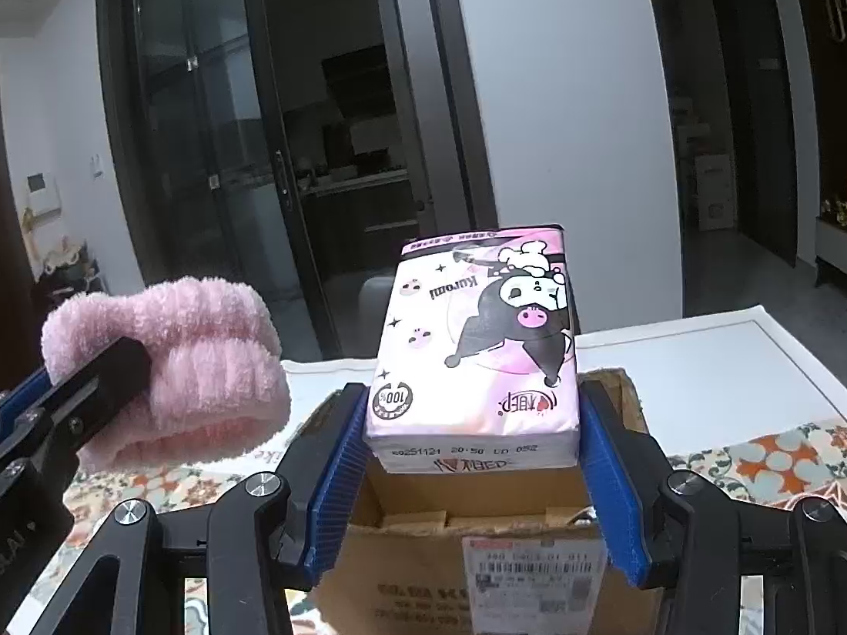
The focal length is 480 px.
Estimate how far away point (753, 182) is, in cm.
292.4
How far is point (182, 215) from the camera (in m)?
1.767
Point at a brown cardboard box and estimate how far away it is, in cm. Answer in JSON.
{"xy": [397, 586], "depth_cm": 22.9}
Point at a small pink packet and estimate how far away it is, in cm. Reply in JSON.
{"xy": [474, 388], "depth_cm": 10.9}
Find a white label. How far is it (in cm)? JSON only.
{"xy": [530, 589], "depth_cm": 21.7}
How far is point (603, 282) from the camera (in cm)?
152.0
